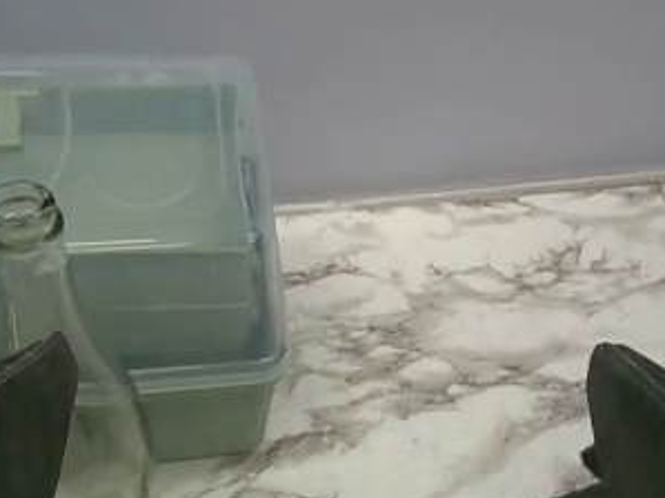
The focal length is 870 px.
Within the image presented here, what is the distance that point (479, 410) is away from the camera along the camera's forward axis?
0.658 m

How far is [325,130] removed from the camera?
762 millimetres

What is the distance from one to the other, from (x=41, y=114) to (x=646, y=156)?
606 mm

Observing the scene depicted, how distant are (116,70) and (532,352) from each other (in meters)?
0.385

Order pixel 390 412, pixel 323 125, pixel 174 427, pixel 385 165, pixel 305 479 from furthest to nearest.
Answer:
pixel 385 165, pixel 323 125, pixel 390 412, pixel 305 479, pixel 174 427

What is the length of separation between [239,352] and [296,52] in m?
0.279

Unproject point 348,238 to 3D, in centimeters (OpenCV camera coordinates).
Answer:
(1.4, -0.9, 78.1)

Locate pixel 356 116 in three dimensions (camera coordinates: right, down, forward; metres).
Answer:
(0.022, -0.115, 0.760)

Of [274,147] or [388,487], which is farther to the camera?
[274,147]

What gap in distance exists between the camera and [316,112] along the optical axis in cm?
74.6

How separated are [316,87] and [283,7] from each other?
8.1 centimetres

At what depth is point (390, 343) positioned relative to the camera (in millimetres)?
699

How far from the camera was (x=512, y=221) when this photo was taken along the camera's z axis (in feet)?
2.676

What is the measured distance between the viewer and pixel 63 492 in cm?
44.9

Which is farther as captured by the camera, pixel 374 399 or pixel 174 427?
pixel 374 399

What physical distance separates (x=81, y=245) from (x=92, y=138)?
3.33 inches

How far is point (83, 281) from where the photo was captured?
47.8 cm

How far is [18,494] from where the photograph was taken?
128 mm

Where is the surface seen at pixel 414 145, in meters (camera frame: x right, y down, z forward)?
(0.076, -0.095, 0.797)

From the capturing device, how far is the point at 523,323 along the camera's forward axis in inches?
28.57

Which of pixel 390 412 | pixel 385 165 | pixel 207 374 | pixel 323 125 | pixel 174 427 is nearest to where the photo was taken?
pixel 207 374

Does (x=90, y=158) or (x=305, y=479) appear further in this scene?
(x=305, y=479)

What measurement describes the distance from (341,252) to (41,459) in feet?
2.087
